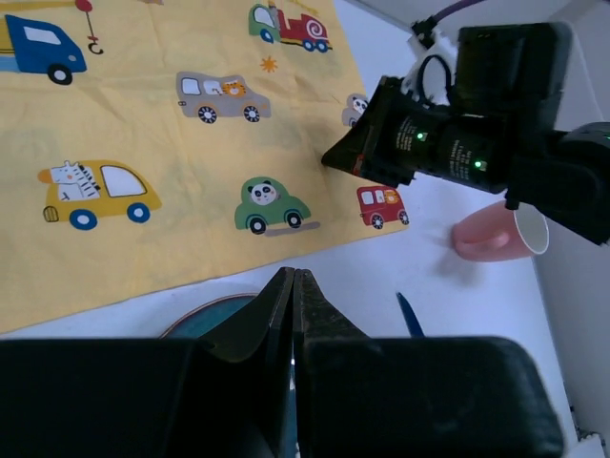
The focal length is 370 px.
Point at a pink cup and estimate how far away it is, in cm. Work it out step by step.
Position in the image: (497, 233)
Edge pixels: (495, 203), (503, 260)
Size in pixels = √((503 - 495)² + (260 - 203)²) = 58 px
Actual size ≈ 7.6 cm
Distance from the camera = focal length × actual size / size in pixels = 370 × 7.6 / 58 = 48.5 cm
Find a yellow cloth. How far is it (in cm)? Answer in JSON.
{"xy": [143, 156], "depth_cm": 33.1}
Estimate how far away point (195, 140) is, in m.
0.363
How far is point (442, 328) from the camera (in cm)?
48.5
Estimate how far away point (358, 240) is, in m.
0.444
